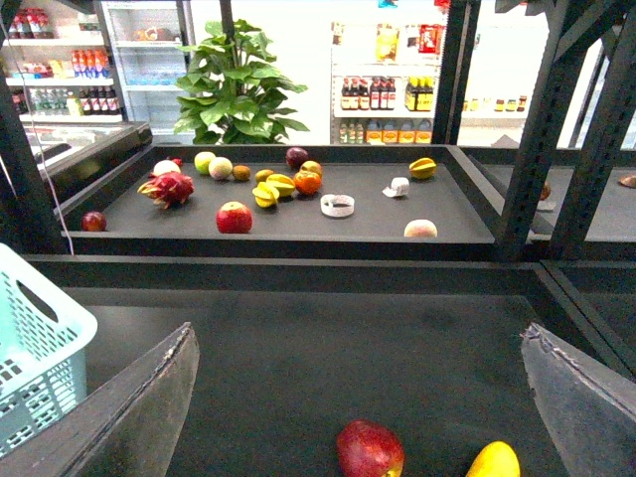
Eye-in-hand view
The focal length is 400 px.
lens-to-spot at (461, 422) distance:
58 cm
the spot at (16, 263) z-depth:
57 cm
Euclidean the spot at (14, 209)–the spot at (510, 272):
105 cm
